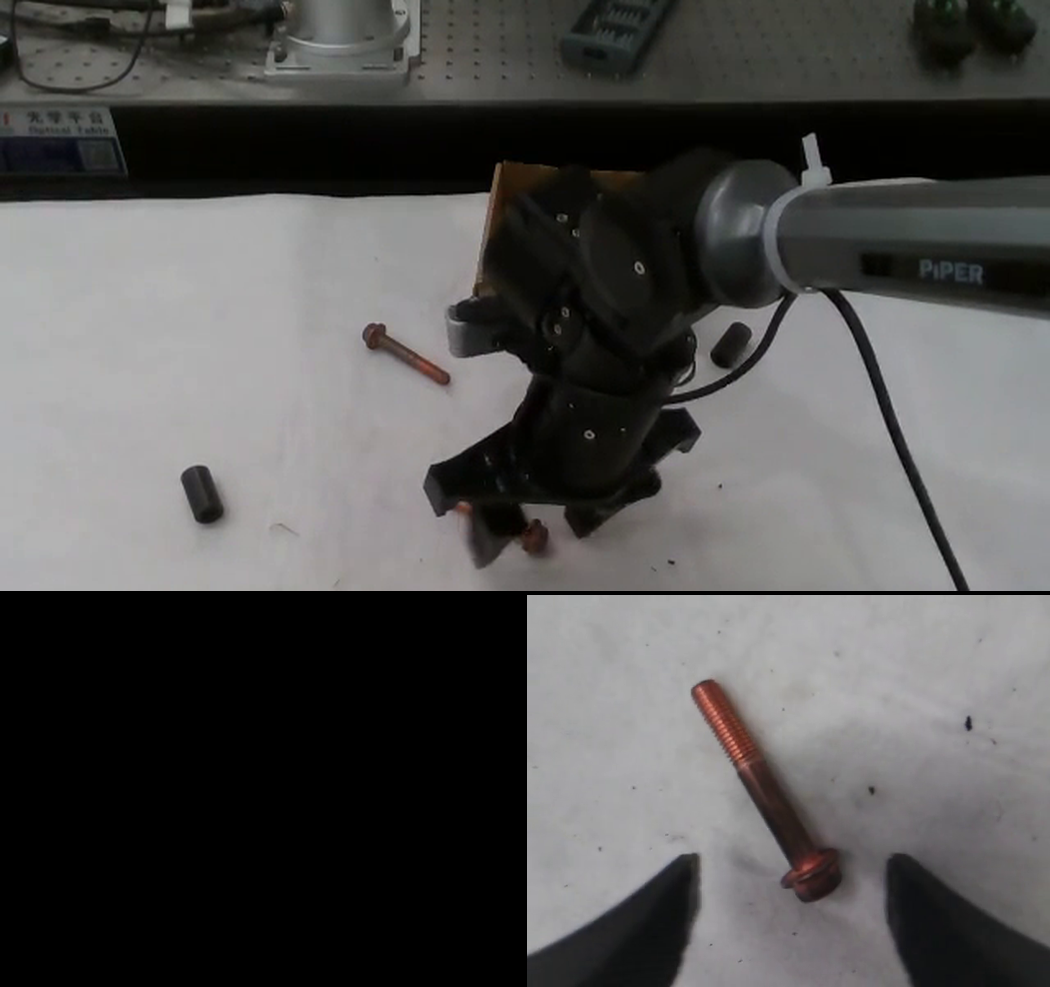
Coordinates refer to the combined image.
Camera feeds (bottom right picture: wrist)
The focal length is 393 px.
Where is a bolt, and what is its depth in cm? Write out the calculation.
Location: (765, 792)
Opposite edges: (726, 694), (823, 897)
Size in the image = √((823 - 726)² + (897 - 694)²) = 225 px
Physical size ≈ 7.4 cm
Distance = focal length · physical size / size in the image = 393 · 7.4 / 225 = 12.9 cm
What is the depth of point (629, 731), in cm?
14.0
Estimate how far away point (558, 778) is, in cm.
15.0
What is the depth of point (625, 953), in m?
0.067
